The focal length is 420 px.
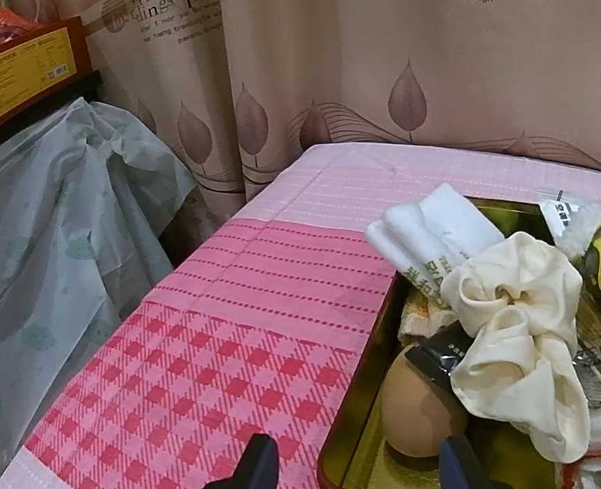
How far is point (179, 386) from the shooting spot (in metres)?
0.259

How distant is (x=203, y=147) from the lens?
0.578 metres

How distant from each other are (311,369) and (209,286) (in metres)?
0.135

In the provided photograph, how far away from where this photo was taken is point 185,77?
1.706 ft

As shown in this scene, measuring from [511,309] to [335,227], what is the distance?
0.788ft

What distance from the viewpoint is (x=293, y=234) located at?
38.9cm

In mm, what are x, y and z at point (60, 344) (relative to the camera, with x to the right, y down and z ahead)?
(-414, 146, 622)

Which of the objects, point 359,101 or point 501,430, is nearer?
point 501,430

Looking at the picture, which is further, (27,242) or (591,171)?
(27,242)

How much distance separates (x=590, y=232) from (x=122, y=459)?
0.283 metres

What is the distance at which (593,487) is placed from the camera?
0.122 m

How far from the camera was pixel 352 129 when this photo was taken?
0.561 metres

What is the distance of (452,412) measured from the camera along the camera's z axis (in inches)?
6.22

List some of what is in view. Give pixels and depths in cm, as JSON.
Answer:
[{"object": "white red-rimmed glove", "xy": [599, 479], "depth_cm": 12.2}, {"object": "brown egg", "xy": [413, 413], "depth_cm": 16.3}, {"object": "cream scrunchie", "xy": [516, 337], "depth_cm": 13.6}, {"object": "gold tin tray", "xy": [358, 461], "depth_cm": 17.9}, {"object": "printed curtain", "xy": [434, 27], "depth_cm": 41.9}]

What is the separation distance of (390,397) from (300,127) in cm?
49.4

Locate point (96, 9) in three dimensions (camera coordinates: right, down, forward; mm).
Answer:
(-387, -452, 634)

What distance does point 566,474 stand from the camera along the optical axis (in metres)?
0.124

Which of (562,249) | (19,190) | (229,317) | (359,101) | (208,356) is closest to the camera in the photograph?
(562,249)
